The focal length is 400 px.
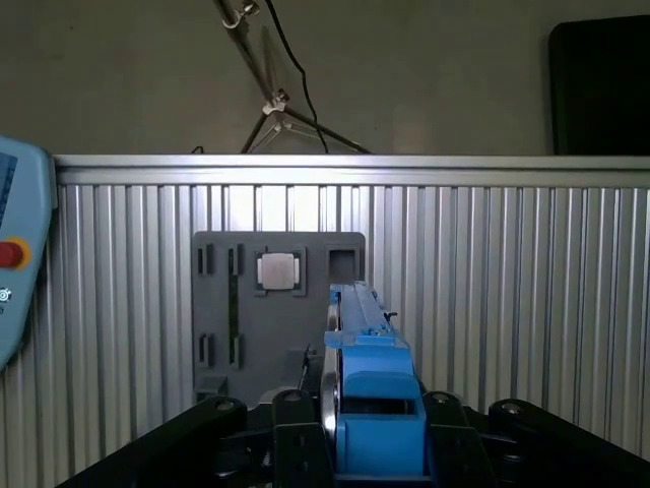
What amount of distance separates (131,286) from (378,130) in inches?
38.70

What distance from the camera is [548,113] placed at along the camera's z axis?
4.195 ft

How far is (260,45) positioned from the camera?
4.162ft

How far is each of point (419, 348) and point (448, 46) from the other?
114.0 centimetres

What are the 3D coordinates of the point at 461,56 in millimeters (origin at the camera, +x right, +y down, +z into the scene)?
(441, -620, 1281)

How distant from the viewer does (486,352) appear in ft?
1.613

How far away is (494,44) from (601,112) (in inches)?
15.34

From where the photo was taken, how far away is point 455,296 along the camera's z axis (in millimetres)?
490

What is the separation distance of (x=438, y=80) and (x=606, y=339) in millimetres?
1023

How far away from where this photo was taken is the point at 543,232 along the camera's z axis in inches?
19.19

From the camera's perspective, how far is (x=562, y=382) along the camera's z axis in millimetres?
494

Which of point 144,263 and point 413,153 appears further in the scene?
point 413,153

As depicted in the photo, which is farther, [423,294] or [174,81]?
[174,81]

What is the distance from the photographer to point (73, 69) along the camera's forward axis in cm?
128.5

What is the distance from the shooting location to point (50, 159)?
462 mm

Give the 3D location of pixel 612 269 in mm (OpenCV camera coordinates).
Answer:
(355, 25, 490)

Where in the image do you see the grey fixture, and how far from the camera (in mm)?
[269,345], 486 mm
